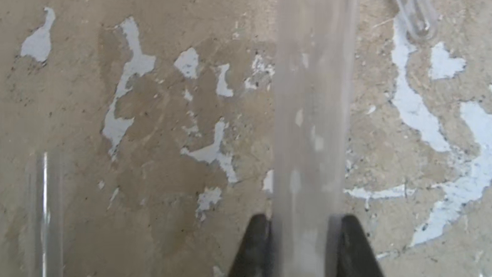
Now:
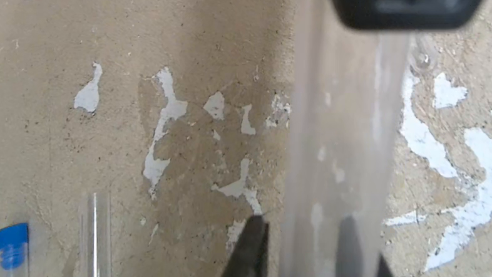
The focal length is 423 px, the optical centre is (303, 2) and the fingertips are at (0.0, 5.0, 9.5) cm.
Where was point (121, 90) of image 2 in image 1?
[78, 39]
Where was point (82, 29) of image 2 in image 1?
out of view
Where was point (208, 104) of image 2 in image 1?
[179, 60]
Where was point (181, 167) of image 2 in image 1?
[146, 128]
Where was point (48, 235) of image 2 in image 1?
out of view
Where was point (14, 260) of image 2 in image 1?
out of view
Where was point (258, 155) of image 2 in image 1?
[234, 118]
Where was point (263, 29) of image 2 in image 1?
out of view
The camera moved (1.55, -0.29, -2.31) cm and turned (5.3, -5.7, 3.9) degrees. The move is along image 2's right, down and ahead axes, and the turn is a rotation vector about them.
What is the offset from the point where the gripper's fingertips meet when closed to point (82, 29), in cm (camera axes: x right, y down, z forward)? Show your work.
Same point in image 1: out of view, so can't triangulate
Depth by eye ≈ 30.2 cm
Right of the camera = (x − centre x) × depth ÷ focal length = (82 − 303) × 30.2 ÷ 423 = -15.8 cm
Down from the camera = (y − centre y) × depth ÷ focal length = (29 − 2) × 30.2 ÷ 423 = 1.9 cm
From the fingertips = (right, down, depth) − fingertips = (-15.8, 1.9, 30.2) − (0.0, 5.0, 9.5) = (-15.8, -3.1, 20.7) cm
Between the fingers? no
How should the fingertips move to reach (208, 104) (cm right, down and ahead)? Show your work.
Same point in image 1: (179, 60)
Lens distortion: small
With the camera's turn undone = (179, 60) rotated by (-5.3, 5.7, -3.9) degrees = (227, 106)
Parallax in x = 227 − 208 = 19 px
Pixels from centre = 227 − 303 = -76 px
Depth = (focal length × move right − pixels from centre × move ahead) ÷ parallax = (423 × 1.55 − (-76) × (-2.31)) ÷ 19 = (655.65 − 175.56) ÷ 19 = 480.09 ÷ 19 = 25.3 cm
Right of the camera ≈ -5.7 cm
Down from the camera ≈ 5.7 cm
From the fingertips = (right, down, depth) − fingertips = (-5.7, 5.7, 25.3) − (0.0, 5.0, 9.5) = (-5.7, 0.7, 15.8) cm
Between the fingers? no
